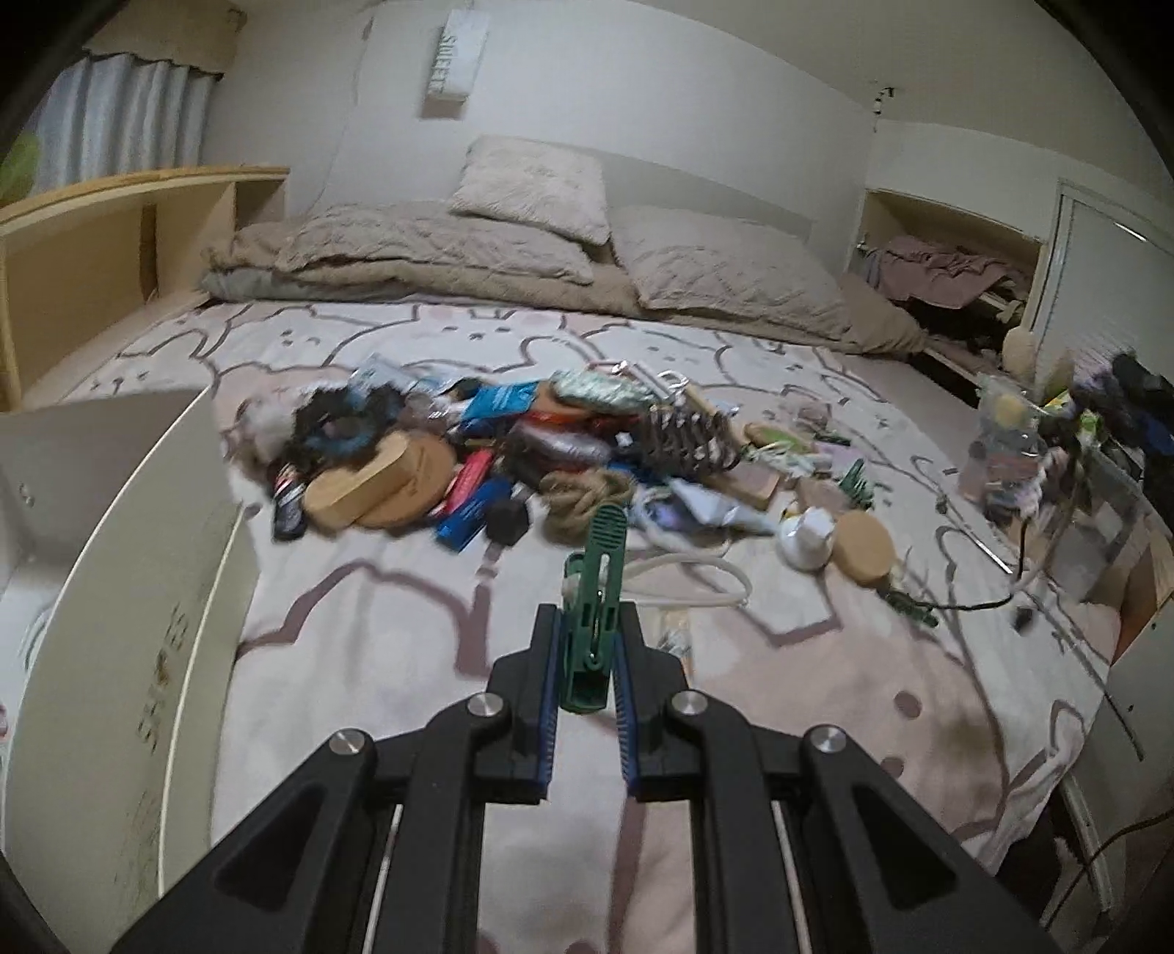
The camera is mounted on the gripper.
Q: Estimate the physical length of the green plastic clothes peg from the picture.
[1] 8 cm
[2] 11 cm
[3] 5 cm
[4] 16 cm
A: [3]
